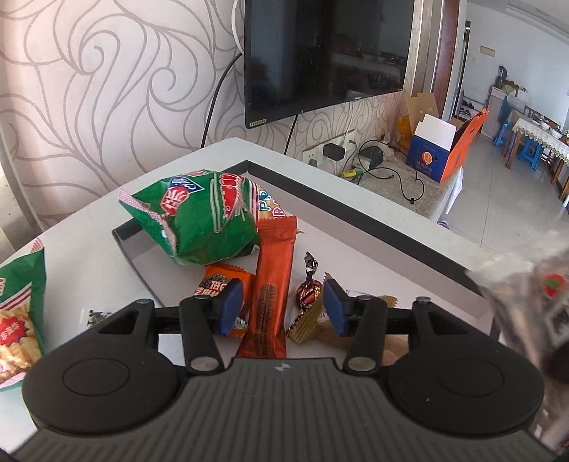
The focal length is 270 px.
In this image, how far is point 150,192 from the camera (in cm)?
19.3

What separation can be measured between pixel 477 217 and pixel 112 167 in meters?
2.402

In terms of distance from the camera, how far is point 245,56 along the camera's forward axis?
420 mm

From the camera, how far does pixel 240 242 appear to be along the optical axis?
19.6 cm

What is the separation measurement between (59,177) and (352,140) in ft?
3.306

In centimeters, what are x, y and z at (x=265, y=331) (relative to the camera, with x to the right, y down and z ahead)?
(-1.2, 7.1, 16.2)

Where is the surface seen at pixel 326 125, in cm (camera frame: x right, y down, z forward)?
(14.8, -33.8, 87.7)

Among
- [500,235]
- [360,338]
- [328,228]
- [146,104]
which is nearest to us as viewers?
[360,338]

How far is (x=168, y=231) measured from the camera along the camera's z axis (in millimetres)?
159

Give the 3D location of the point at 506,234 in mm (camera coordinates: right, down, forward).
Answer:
(1869, 99, 1647)

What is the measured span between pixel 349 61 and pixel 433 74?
1255 mm

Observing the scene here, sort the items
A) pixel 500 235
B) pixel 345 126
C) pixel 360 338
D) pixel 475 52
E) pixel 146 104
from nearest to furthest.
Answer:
1. pixel 360 338
2. pixel 146 104
3. pixel 345 126
4. pixel 500 235
5. pixel 475 52

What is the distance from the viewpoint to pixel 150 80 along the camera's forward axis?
1.259 feet

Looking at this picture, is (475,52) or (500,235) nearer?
(500,235)

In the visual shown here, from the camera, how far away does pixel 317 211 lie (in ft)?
0.865

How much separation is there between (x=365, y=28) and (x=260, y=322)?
0.844 m

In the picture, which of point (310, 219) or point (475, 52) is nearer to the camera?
point (310, 219)

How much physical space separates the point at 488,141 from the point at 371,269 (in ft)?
16.415

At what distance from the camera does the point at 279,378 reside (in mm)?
52

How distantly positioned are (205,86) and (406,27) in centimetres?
94.2

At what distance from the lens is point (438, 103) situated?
217.3 centimetres

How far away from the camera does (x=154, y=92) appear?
403 mm

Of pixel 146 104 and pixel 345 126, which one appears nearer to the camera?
pixel 146 104
